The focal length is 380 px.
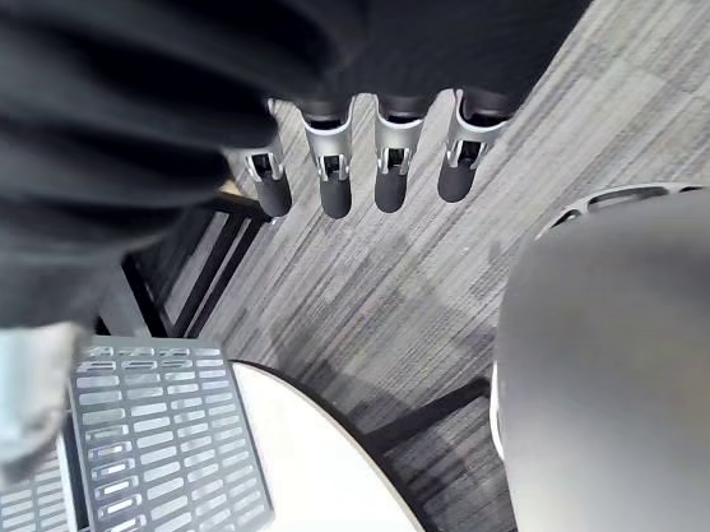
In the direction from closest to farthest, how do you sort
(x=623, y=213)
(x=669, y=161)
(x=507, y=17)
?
(x=507, y=17), (x=623, y=213), (x=669, y=161)

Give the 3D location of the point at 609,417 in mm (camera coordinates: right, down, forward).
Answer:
(73, 44, 116)

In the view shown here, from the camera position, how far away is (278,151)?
0.486 ft

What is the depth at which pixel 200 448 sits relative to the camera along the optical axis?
39.9cm

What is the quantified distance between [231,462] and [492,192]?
1.799ft

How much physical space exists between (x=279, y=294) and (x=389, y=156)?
0.790 metres

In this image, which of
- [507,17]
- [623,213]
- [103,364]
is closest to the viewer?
[507,17]

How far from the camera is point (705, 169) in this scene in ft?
1.688

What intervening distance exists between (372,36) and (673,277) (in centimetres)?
13.7

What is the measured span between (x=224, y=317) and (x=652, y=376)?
1.013 meters

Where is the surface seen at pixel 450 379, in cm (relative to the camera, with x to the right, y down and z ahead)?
(16.2, 19.4, 67.1)

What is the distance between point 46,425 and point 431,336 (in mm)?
637

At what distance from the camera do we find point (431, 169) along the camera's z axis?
28.02 inches

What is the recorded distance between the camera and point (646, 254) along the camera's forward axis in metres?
0.152

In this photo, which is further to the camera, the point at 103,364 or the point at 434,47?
the point at 103,364

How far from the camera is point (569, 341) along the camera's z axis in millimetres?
142

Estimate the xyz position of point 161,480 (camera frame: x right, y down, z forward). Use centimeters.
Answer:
(-18.4, 20.4, 35.0)

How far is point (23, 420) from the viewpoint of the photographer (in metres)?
0.083

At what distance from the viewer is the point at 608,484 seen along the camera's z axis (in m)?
0.107

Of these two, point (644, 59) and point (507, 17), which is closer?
point (507, 17)

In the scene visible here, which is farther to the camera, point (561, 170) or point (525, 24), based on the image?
point (561, 170)

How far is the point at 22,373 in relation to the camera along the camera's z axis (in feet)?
0.243

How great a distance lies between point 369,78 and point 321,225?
2.557 feet
